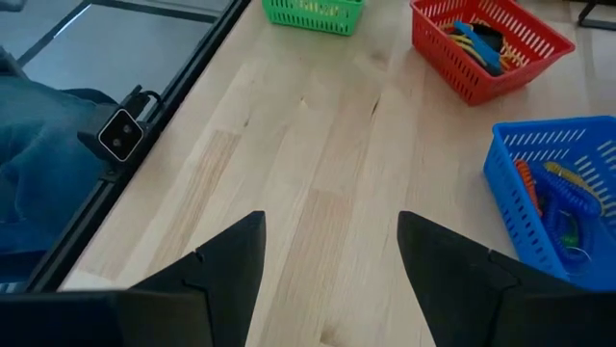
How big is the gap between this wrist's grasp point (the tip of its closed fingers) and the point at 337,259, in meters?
0.182

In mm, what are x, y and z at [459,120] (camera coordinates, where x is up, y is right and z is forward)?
(59, 176, 357)

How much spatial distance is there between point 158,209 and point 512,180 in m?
0.328

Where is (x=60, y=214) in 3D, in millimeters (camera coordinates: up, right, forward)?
(-71, -408, 512)

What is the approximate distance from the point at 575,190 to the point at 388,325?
0.660 ft

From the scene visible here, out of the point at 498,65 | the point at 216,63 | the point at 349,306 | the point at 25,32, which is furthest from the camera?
the point at 25,32

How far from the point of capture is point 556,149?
1.002ft

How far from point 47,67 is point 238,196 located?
2027 millimetres

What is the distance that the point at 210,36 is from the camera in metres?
0.449

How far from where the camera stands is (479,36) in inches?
14.92

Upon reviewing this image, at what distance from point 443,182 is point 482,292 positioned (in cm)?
27.3

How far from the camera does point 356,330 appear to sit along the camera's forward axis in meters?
0.251

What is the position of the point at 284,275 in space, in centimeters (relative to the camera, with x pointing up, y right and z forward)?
(-9.1, -2.0, 27.5)

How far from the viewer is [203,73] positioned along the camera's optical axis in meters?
0.412

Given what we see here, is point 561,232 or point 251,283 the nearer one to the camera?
point 251,283

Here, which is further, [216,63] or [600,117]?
[216,63]

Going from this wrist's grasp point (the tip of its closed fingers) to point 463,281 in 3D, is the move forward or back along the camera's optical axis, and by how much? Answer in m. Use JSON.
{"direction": "back", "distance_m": 0.039}

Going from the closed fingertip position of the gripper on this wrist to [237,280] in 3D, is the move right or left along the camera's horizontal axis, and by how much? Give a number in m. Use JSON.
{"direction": "left", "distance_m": 0.027}

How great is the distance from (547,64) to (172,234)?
17.03 inches

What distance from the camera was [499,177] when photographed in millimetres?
286

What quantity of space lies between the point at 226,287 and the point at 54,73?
217.2 centimetres

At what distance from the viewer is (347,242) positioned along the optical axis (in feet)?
0.945

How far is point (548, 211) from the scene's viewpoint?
0.266 m

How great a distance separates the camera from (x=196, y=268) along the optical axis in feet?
0.213

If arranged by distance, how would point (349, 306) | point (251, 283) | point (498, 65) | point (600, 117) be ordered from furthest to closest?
point (498, 65)
point (600, 117)
point (349, 306)
point (251, 283)

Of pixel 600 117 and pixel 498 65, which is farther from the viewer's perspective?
pixel 498 65

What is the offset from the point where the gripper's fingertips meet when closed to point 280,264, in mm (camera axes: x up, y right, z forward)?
(-65, -34, 170)
